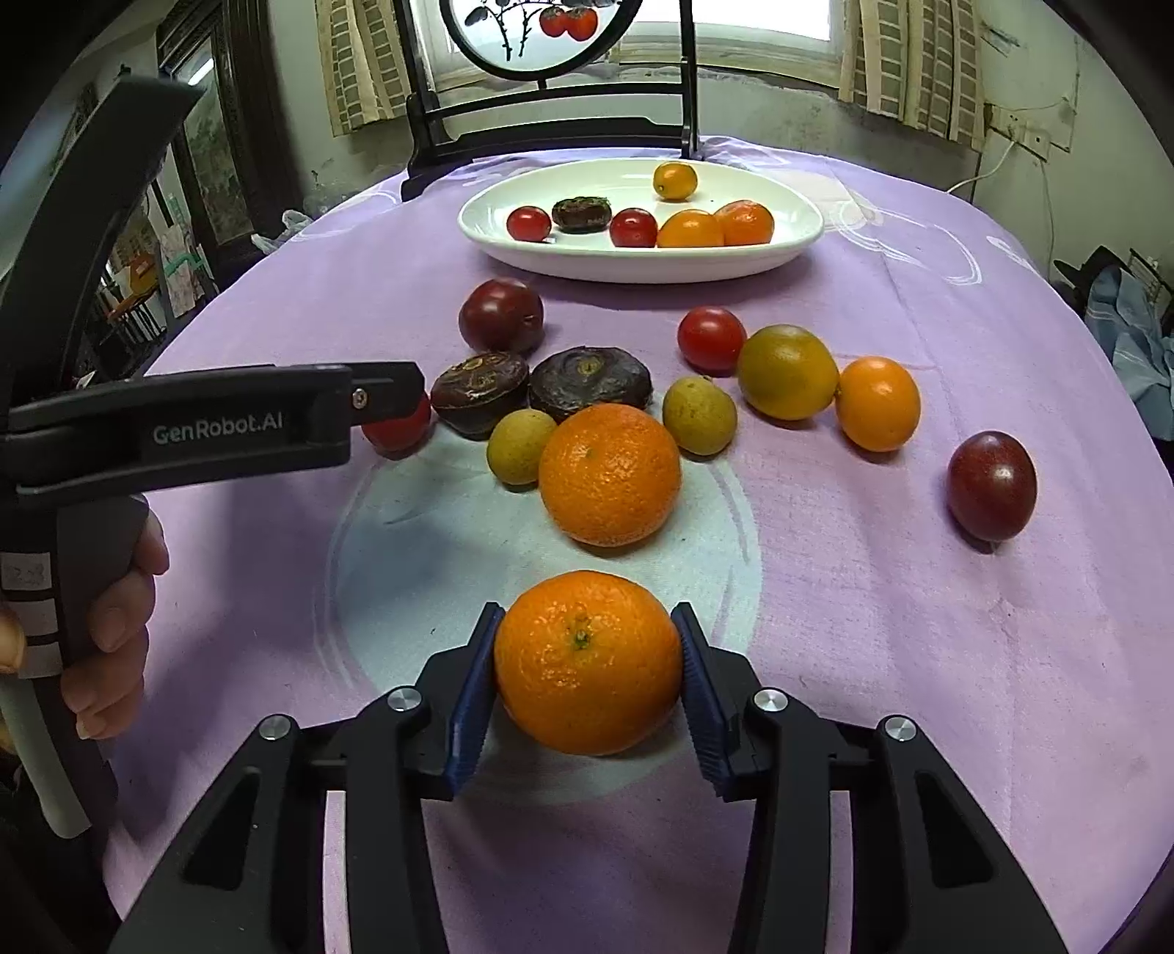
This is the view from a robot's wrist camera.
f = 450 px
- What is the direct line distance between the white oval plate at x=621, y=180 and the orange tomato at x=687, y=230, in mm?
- approx. 188 millimetres
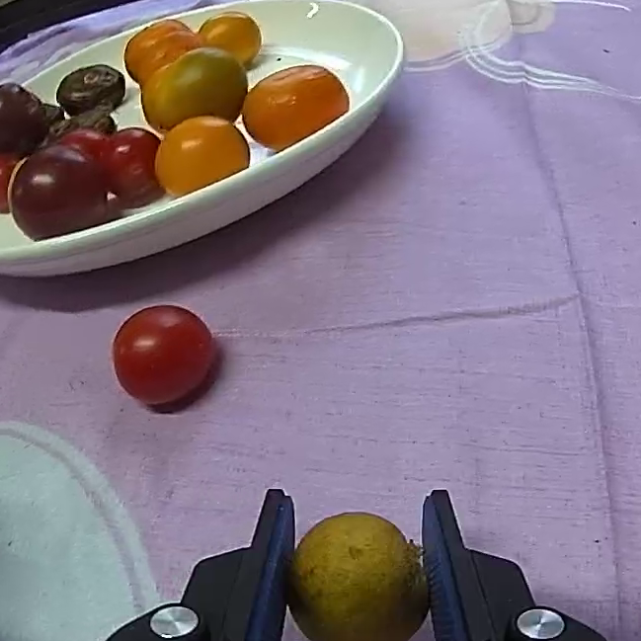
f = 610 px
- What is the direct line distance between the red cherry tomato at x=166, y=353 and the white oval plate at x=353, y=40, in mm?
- approx. 216 millimetres
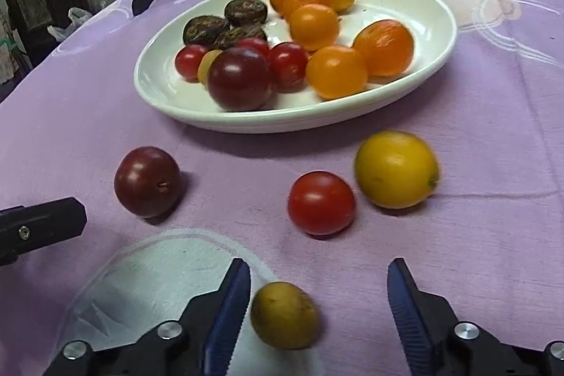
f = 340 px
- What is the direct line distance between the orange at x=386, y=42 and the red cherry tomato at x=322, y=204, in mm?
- approx. 114 millimetres
